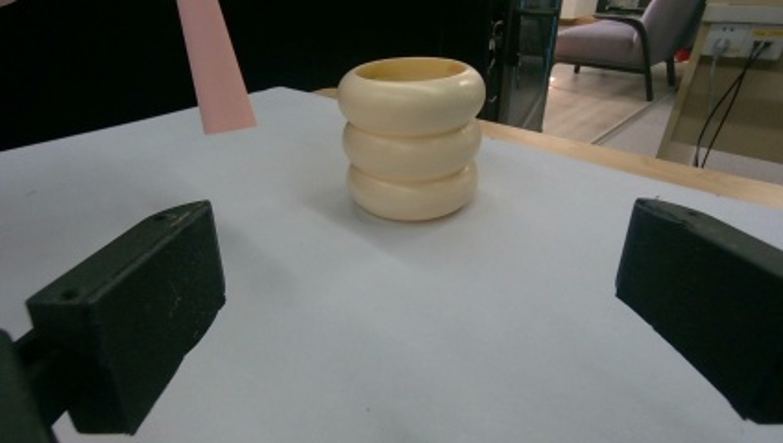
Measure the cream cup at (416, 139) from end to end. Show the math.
Actual size ≈ 9.7 cm
Edge pixels: (342, 139), (481, 139)
Apparent size = 481 - 342 = 139 px
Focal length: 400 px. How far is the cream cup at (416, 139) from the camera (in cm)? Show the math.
Depth = focal length * actual size / apparent size = 400 * 9.7 / 139 = 27.9 cm
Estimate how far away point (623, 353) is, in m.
0.19
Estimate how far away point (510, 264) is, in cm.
24.8
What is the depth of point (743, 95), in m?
1.13
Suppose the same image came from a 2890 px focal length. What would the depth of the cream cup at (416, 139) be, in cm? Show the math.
Depth = focal length * actual size / apparent size = 2890 * 9.7 / 139 = 201.7 cm
